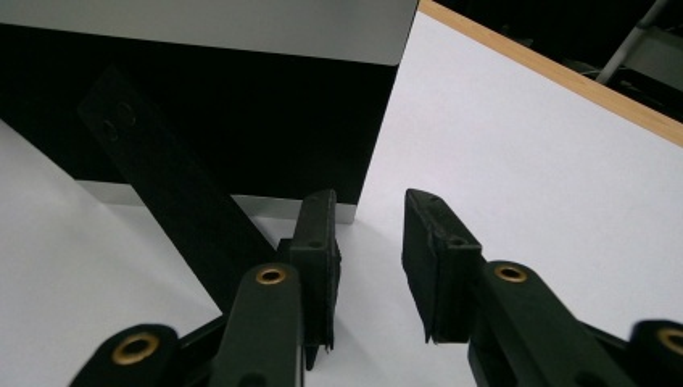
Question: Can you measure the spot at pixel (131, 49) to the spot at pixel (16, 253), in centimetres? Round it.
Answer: 14 cm

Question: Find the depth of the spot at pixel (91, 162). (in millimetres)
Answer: 176 mm

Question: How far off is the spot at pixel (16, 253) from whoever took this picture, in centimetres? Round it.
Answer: 18 cm

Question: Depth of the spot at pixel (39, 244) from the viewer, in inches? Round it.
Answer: 7 in

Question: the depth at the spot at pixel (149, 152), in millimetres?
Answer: 135 mm

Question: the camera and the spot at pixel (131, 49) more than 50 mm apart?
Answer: Yes

